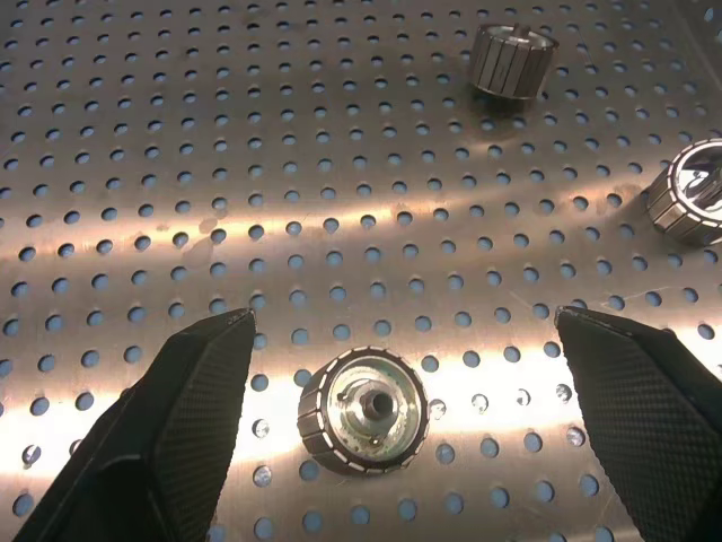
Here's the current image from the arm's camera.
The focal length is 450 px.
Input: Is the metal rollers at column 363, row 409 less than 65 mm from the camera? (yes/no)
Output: No.
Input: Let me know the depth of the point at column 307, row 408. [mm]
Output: 149 mm.
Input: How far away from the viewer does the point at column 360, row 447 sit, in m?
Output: 0.135 m.
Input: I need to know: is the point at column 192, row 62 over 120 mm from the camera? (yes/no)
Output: Yes.
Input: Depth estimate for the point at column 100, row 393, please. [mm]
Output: 172 mm.
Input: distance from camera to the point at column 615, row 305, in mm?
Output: 192 mm.
